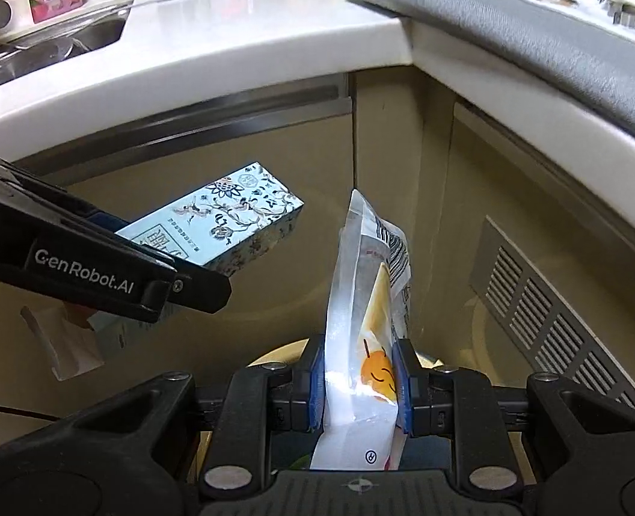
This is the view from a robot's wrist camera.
### Guess how far the sink located at [35, 48] is from the lens.
The sink located at [35, 48] sits 49.1 cm from the camera.

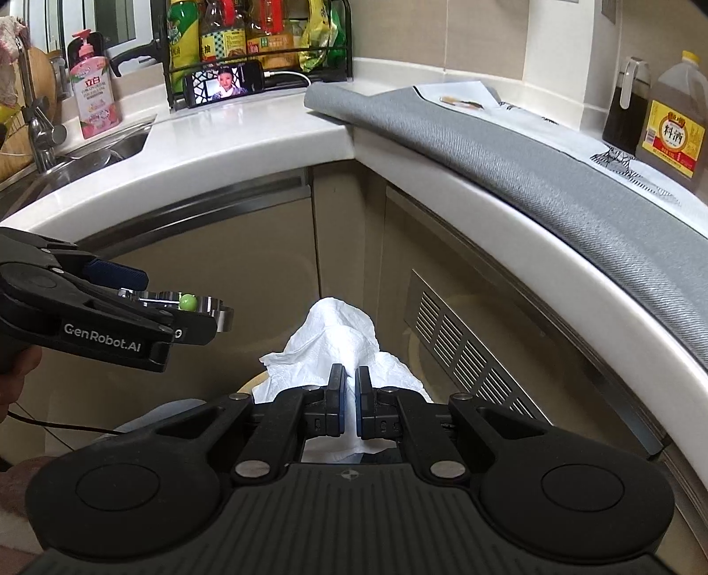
### Guess how far the sink located at [102, 150] is from the lens.
The sink located at [102, 150] sits 44.0 cm from the camera.

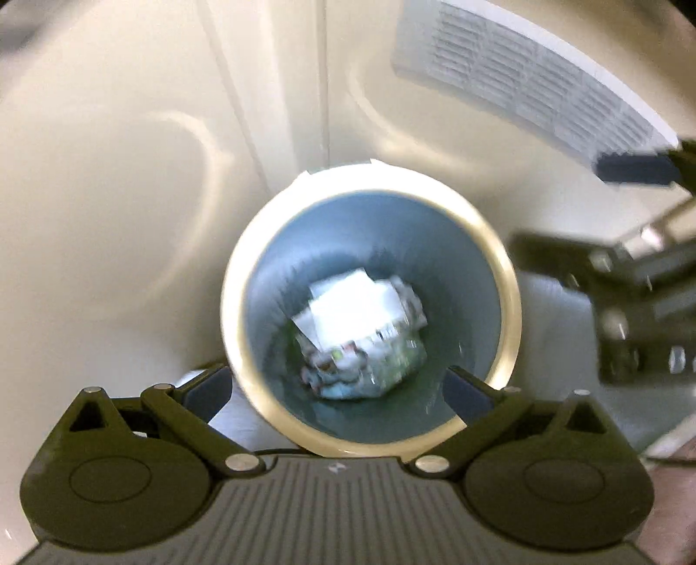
### Guess how far the cream wall located at [109, 183] is from the lens.
The cream wall located at [109, 183] sits 14.0 cm from the camera.

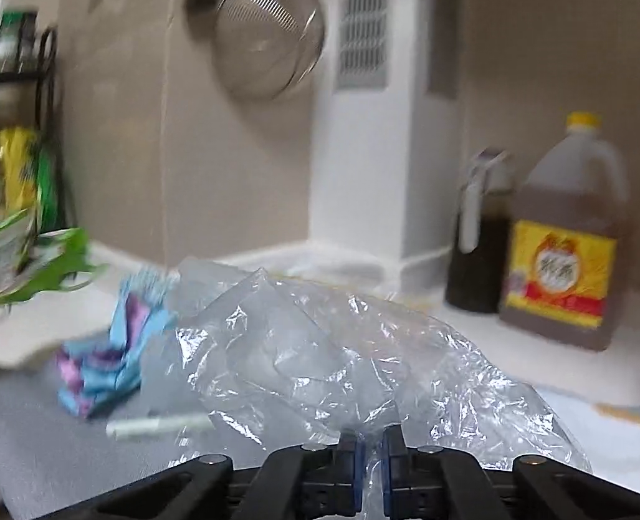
### Guess how far the strainer located at [266, 38] is from the lens.
The strainer located at [266, 38] sits 48.6 cm from the camera.

